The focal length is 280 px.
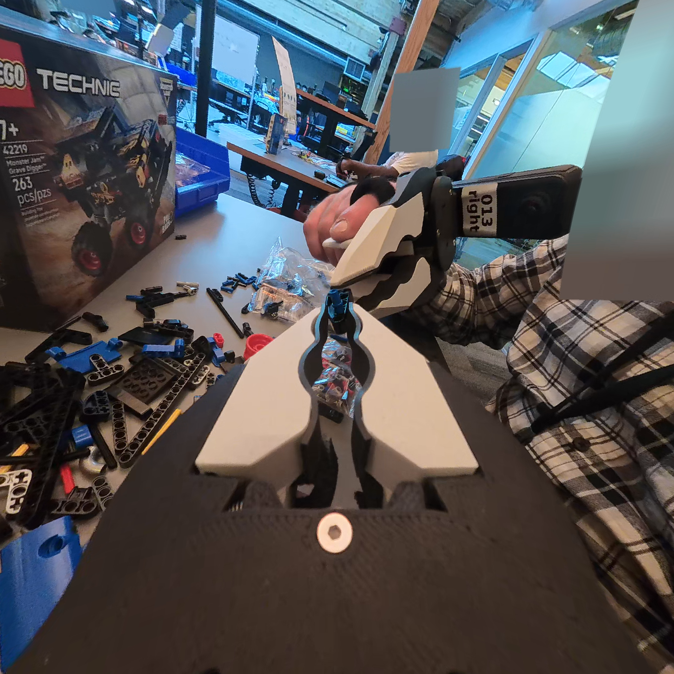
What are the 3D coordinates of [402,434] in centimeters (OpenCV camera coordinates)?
(1.6, 2.4, 7.1)

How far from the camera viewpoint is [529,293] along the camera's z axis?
371 mm

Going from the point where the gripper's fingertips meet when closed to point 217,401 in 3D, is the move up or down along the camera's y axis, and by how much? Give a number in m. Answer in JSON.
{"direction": "down", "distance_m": 0.034}

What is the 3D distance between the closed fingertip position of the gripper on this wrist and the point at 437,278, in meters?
0.121

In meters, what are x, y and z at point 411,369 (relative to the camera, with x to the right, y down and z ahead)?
(0.024, 0.010, 0.092)

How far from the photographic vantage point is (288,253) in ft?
1.478

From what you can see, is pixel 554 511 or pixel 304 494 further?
pixel 304 494

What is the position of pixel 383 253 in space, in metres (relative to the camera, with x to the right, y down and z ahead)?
(0.027, -0.048, 0.163)

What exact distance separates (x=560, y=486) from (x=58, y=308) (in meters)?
0.434

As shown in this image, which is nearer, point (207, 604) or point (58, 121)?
point (207, 604)

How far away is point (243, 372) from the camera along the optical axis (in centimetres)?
9.0

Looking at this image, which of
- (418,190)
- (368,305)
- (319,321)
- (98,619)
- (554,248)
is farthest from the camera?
(554,248)

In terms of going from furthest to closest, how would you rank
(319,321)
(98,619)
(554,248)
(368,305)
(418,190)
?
1. (554,248)
2. (418,190)
3. (368,305)
4. (319,321)
5. (98,619)

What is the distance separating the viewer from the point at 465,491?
59 millimetres

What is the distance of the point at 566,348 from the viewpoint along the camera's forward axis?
28.3 cm

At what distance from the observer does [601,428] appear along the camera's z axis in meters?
0.244

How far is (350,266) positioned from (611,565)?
0.276 metres

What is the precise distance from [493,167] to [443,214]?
4.056 meters

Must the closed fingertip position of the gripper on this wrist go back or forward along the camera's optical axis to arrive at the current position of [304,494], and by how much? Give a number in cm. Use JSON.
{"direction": "forward", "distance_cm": 5.4}

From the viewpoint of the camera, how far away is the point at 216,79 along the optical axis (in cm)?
476.1

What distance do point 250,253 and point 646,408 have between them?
0.497 metres

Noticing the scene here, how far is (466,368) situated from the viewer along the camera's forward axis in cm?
191.6

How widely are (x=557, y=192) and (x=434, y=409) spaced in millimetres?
190

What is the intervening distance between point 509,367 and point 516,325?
98 mm

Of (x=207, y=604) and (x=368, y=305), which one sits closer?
(x=207, y=604)

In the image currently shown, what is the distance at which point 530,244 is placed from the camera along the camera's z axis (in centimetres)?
313.8

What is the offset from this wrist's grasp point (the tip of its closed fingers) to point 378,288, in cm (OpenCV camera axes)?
(2.6, -1.5, 2.9)
